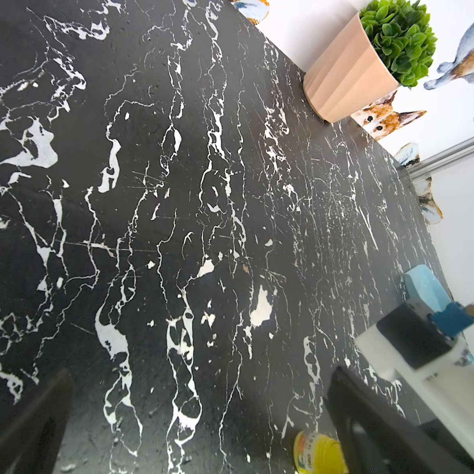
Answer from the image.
the paint jar left/right of gripper - Right.
forward reach from fingertips to the paint jar - 5.3 cm.
gripper-frame up/down to the paint jar - 16.6 cm down.
